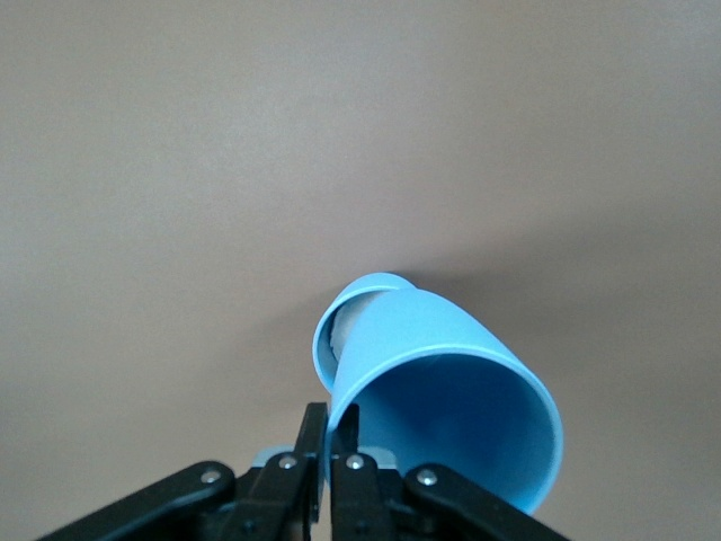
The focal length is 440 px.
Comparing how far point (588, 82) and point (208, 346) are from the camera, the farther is point (208, 346).
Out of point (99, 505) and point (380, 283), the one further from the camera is point (99, 505).
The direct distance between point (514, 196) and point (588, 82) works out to 0.097 m.
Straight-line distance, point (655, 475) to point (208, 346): 0.400 m.
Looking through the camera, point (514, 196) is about 0.337 m away.
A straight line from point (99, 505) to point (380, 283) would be 0.351 m long.
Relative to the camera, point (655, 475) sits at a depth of 0.373 m.
